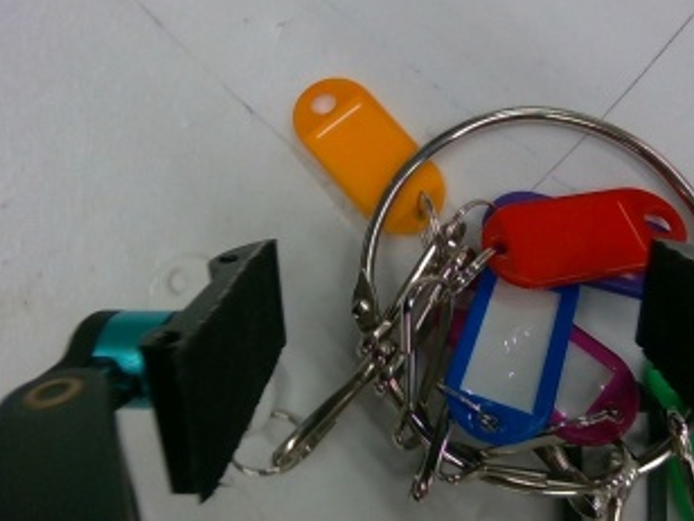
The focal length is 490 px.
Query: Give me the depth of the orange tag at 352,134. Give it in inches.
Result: 5.0 inches
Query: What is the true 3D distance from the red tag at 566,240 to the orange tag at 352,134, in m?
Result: 0.059 meters
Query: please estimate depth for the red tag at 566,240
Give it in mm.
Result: 106 millimeters
